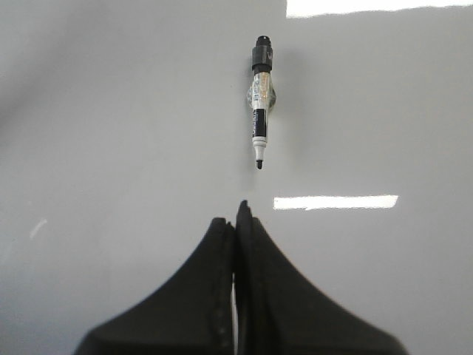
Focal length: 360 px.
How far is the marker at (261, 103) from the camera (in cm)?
36.0
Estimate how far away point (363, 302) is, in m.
0.336
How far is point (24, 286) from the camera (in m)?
0.354
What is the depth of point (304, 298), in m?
0.074
